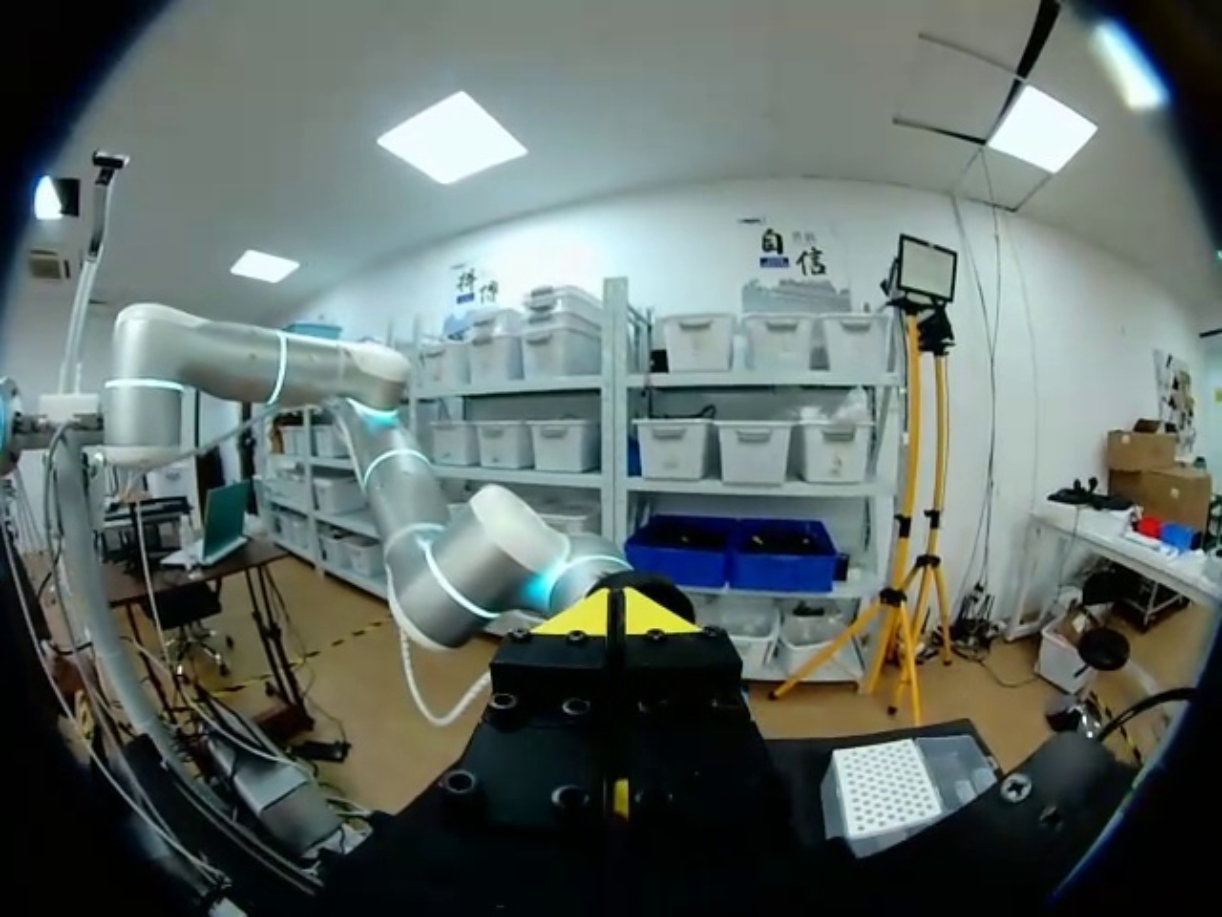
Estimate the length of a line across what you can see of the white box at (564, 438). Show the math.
Actual size ≈ 22.0 cm
Endpoints: (564, 421), (564, 470)
Size in the image = 470 − 421 = 49 px
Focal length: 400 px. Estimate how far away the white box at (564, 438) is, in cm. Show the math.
Distance = focal length × actual size / size in the image = 400 × 22.0 / 49 = 179.6 cm
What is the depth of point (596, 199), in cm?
220.3
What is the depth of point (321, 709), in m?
1.07
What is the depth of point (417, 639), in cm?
31.7
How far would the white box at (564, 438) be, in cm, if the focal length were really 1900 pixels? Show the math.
Distance = focal length × actual size / size in the image = 1900 × 22.0 / 49 = 853.1 cm
